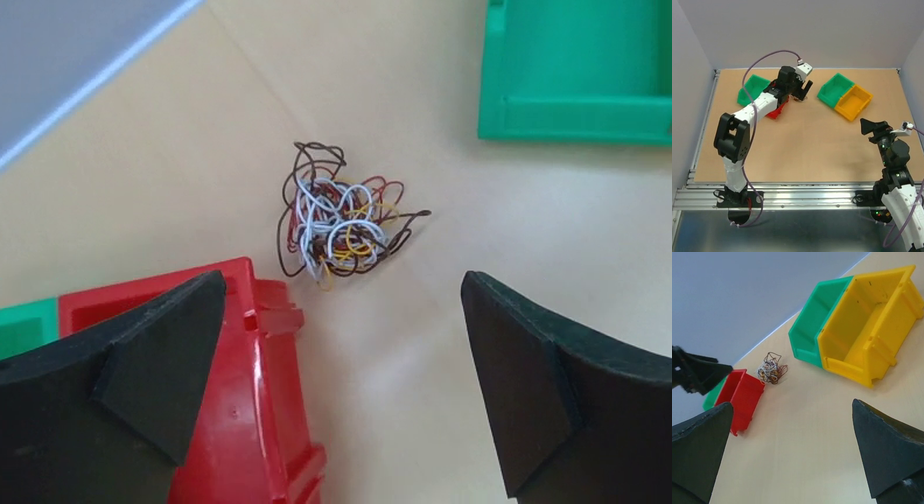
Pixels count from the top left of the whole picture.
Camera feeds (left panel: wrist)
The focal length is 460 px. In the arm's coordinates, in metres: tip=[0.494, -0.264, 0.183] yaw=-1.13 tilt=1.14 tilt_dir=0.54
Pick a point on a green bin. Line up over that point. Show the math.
Green bin: pixel (578, 37)
Where the gripper would land: (402, 310)
Error right in the image ≈ 0.123 m
Error up in the image ≈ 0.173 m
Image right, in the arm's axes = (cos(yaw), sin(yaw)) = (cos(-1.13), sin(-1.13)) = (0.427, -0.904)
Image up, in the arm's axes = (-sin(yaw), cos(yaw)) = (0.904, 0.427)
Move = error right * image right + error up * image up = 0.123 * (0.427, -0.904) + 0.173 * (0.904, 0.427) = (0.209, -0.037) m
Goal = tip + move = (0.494, -0.264) + (0.209, -0.037) = (0.703, -0.301) m
Length of the move = sqrt(0.209^2 + (-0.037)^2) = 0.212 m
Lined up before moving (within 0.02 m)? 0.212 >= 0.02, so no
